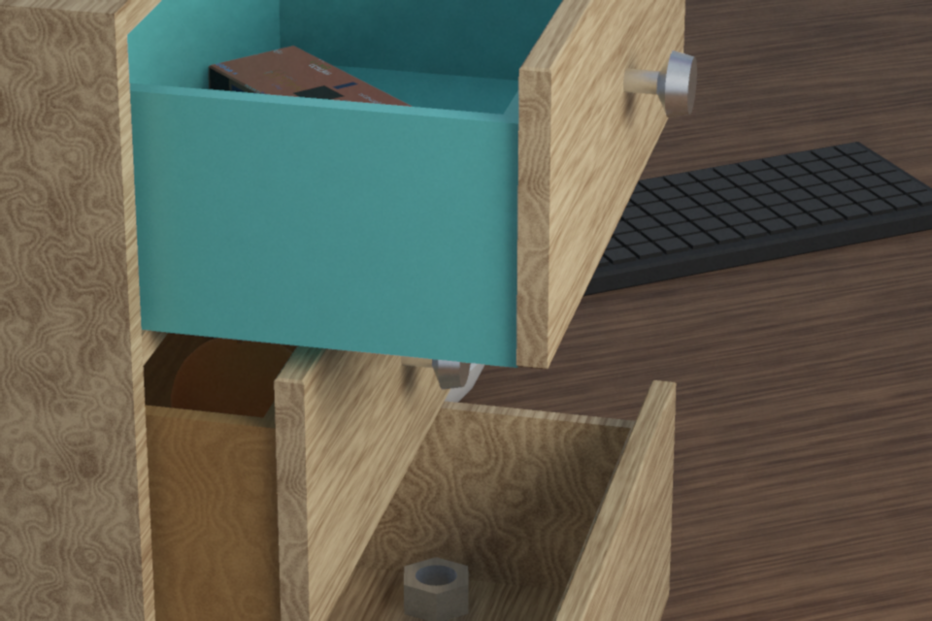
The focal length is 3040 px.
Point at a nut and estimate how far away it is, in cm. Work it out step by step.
Location: (436, 590)
Endpoints: (404, 588), (468, 588)
Size in pixels = 468 - 404 = 64 px
Actual size ≈ 3.2 cm
Distance from the camera = focal length · actual size / size in pixels = 3040 · 3.2 / 64 = 152.0 cm
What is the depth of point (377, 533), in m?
1.550
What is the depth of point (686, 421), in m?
1.746
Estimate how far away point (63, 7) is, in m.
1.116
